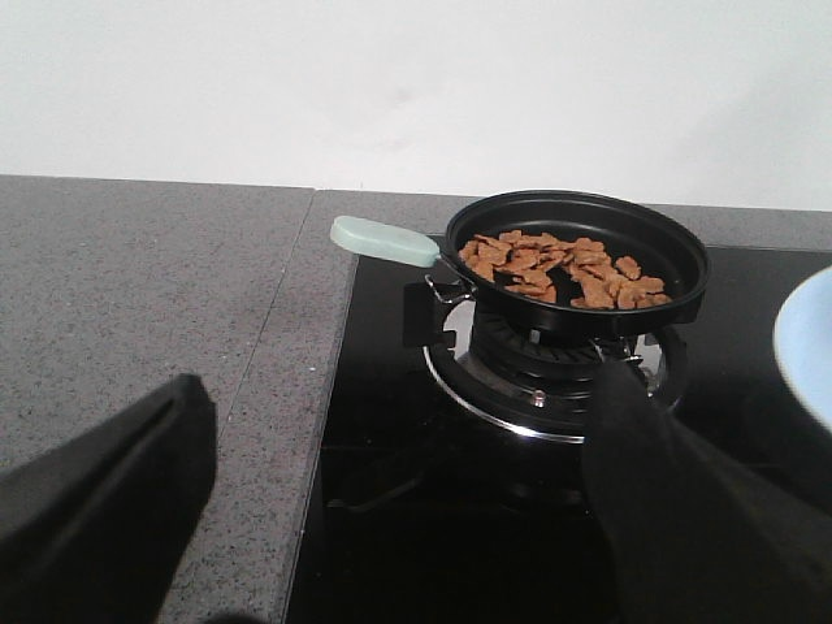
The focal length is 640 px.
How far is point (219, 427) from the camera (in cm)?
39.6
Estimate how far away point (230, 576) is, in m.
0.307
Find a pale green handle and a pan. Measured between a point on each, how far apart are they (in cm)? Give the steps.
Pale green handle: at (365, 237), depth ≈ 34.7 cm
Pan: at (668, 252), depth ≈ 43.9 cm
Gap in the image plane ≈ 20.1 cm
Depth gap = 43.9 − 34.7 = 9.2 cm
Straight-line distance = √(gap in the image plane² + depth gap²) = √(20.1² + 9.2²) = 22.1 cm
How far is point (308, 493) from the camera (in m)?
0.347
